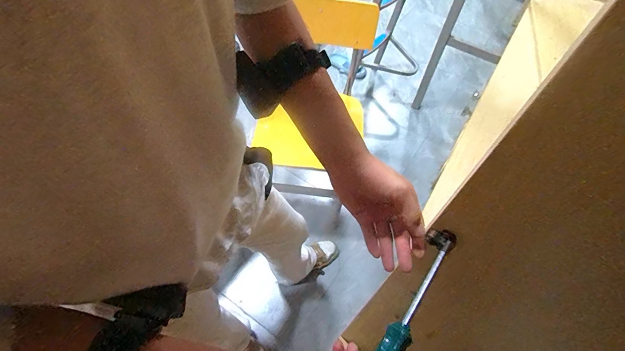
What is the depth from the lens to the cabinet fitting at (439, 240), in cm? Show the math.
Edge pixels: (425, 239), (457, 239)
Actual span across the line of sight: about 3.4 cm
Span in the image = 457 - 425 = 32 px
Focal length: about 320 px
Depth = focal length * actual span / span in the image = 320 * 3.4 / 32 = 34.0 cm
